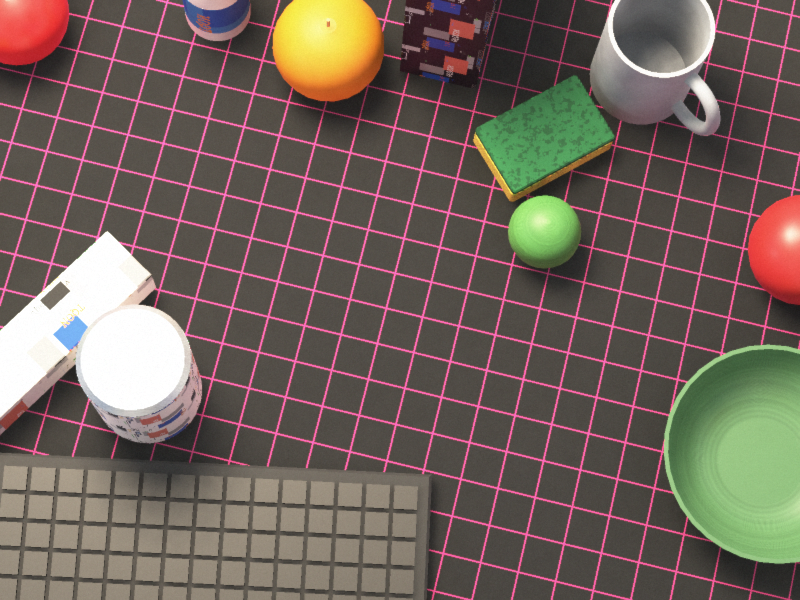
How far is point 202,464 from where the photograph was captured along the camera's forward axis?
129.2cm

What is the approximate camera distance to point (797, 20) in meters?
1.399

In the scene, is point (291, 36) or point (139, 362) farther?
point (291, 36)

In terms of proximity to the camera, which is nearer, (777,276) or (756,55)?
(777,276)

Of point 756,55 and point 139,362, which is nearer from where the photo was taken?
point 139,362

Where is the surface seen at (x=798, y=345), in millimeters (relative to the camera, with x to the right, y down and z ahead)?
(283, 32, 1339)

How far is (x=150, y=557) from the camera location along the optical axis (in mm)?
1272

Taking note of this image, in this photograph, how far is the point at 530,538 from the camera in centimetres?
130.0

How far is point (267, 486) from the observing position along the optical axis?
50.63 inches

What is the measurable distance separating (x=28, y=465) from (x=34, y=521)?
39 millimetres

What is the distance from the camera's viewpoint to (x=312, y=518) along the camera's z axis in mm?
1282

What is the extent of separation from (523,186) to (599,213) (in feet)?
0.209

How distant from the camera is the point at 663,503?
1.309 meters

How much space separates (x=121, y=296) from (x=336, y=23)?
0.788ft

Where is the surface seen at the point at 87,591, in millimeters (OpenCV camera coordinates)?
(-210, 196, 1265)

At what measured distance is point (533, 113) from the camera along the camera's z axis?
1.347 metres

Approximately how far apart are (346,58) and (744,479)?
402 millimetres
